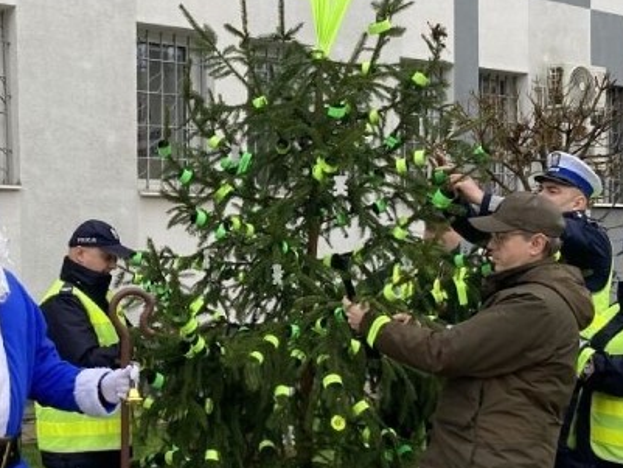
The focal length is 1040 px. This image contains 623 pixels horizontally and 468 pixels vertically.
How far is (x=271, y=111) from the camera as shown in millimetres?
4187

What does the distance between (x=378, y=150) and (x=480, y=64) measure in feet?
27.1

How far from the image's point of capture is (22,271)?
8.25 metres

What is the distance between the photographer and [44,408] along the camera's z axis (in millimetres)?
4177

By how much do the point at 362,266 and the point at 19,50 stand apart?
4998 mm

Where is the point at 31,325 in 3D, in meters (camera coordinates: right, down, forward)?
(-0.92, 0.30, 3.34)

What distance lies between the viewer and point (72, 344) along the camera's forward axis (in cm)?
410

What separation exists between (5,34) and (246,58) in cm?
470

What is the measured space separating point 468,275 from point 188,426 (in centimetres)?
131

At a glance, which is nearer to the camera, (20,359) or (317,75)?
(20,359)

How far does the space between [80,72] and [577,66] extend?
6922 millimetres

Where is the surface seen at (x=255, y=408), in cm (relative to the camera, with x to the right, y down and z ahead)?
(-22, 70, 414)

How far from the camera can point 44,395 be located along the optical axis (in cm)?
341

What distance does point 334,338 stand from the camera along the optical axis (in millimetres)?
3918

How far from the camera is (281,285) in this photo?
4.14 meters

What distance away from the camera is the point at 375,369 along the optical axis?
4174 mm

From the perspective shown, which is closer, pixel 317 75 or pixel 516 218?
pixel 516 218

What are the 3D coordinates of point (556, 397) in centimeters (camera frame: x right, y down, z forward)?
(79, 53, 349)

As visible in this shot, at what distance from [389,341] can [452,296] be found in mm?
962

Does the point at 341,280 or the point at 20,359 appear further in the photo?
the point at 341,280

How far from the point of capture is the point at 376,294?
413cm
